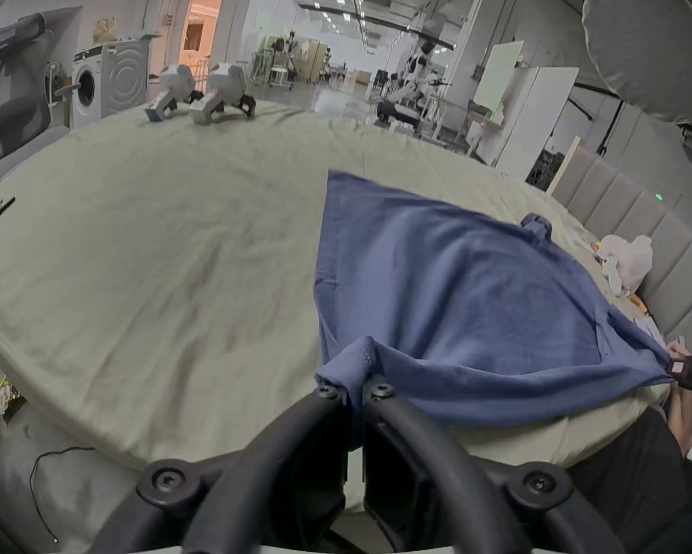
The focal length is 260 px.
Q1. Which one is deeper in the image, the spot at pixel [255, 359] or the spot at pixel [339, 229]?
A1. the spot at pixel [339, 229]

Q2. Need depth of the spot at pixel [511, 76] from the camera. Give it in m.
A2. roughly 2.462 m

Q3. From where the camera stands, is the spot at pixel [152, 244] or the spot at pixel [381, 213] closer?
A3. the spot at pixel [152, 244]

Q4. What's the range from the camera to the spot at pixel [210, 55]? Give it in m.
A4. roughly 4.283 m

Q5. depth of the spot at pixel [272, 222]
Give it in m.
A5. roughly 0.312 m

